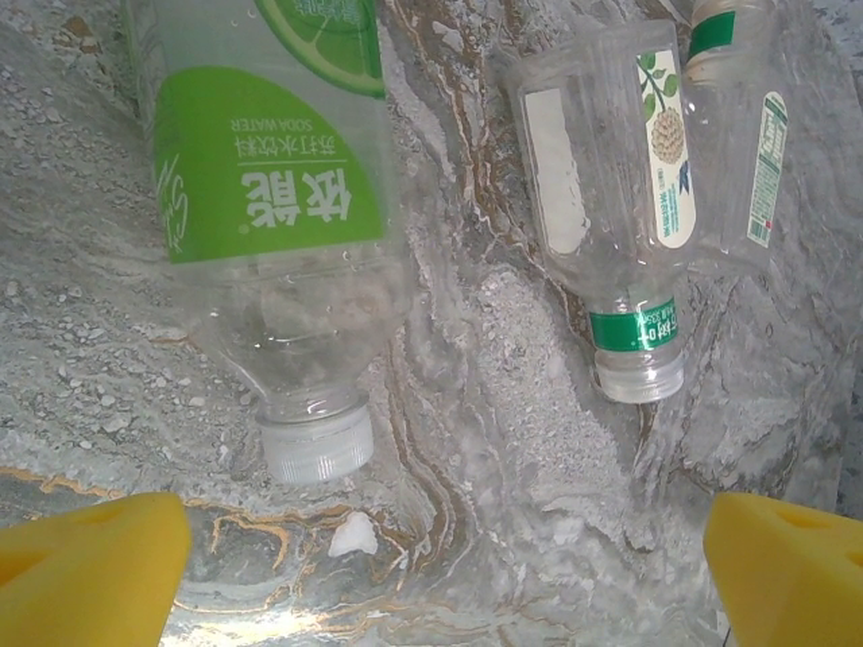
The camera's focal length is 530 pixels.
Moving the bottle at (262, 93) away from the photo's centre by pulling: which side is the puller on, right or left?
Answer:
left
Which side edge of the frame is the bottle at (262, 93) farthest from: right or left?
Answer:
right
